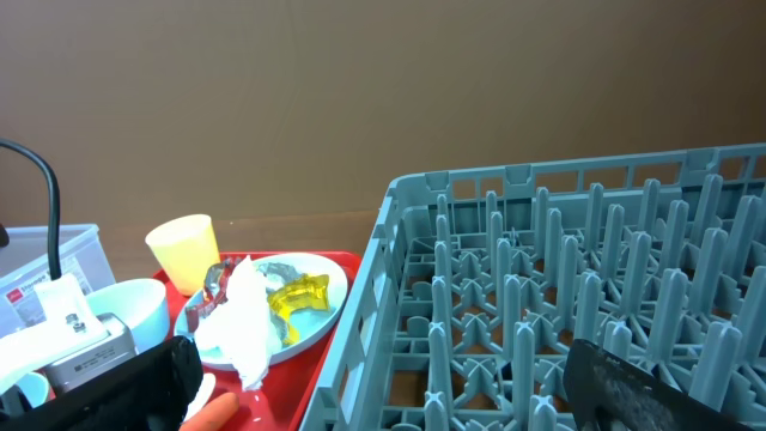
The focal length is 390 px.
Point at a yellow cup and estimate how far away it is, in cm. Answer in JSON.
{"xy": [182, 243], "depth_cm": 44.2}
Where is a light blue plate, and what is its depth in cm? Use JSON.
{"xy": [312, 322], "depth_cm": 38.3}
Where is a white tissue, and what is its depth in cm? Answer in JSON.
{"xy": [237, 329], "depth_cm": 34.1}
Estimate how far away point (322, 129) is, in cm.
61.6
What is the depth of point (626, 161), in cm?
42.5
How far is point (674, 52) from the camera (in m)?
0.50
